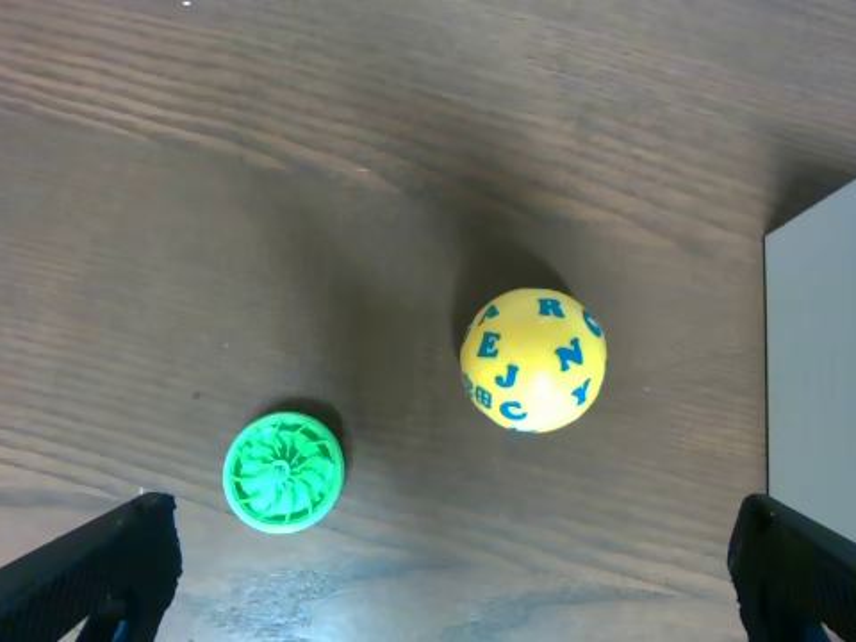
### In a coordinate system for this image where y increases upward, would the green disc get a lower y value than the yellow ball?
yes

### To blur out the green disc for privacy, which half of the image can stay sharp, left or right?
right

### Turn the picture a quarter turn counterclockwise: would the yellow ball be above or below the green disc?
above

